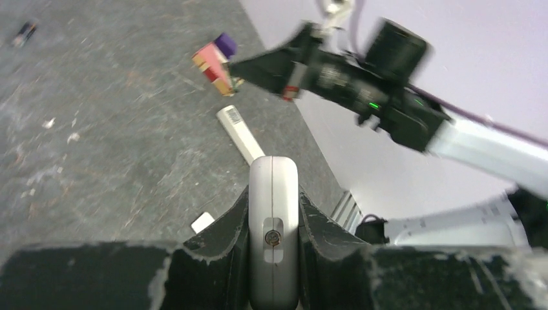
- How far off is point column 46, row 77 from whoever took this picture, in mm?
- 303 mm
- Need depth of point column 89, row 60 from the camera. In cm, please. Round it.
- 35 cm
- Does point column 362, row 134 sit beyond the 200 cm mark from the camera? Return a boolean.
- false
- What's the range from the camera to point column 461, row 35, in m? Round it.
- 0.62 m
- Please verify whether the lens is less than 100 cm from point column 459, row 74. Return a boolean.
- true
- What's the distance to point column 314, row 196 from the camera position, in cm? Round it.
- 67 cm
